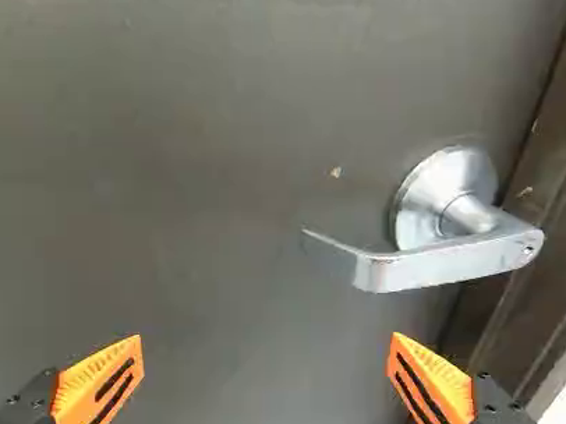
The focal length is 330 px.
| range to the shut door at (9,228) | 6.2 in |
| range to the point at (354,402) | 13.0 in |
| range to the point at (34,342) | 7.2 in |
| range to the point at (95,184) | 6.6 in |
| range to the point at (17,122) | 5.8 in |
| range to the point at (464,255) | 7.5 in |
